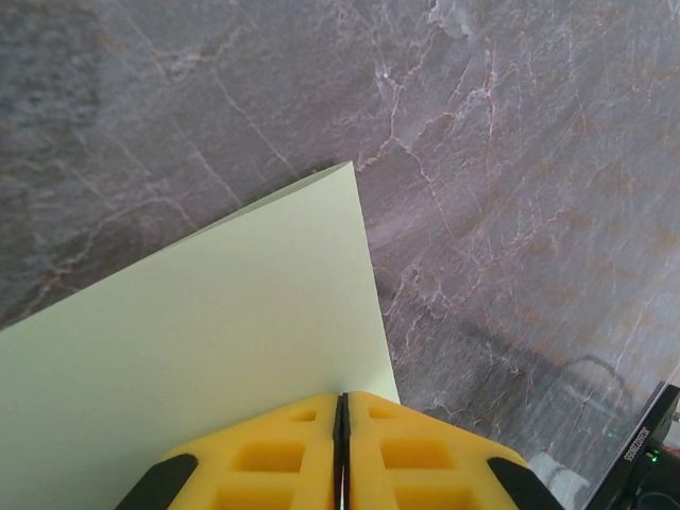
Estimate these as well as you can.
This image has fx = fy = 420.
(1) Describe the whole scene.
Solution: A pale-green folded sheet, probably paper, lies on a grey stone-look surface with pale and rusty veins. The yellow and black fingers of a gripper reach in from the bottom edge, close together. Part of a black device with a small green light shows at the lower right.
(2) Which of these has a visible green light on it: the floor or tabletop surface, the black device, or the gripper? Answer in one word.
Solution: Device
(3) Depth of the surface at 550,143 minus depth of the surface at 421,68 (cm)?
Solution: about 4.1 cm
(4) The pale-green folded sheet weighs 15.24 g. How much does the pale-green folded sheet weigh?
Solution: 15.24 g
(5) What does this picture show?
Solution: A yellow gripper is over a folded pale-green sheet lying on a grey, marble-like surface.
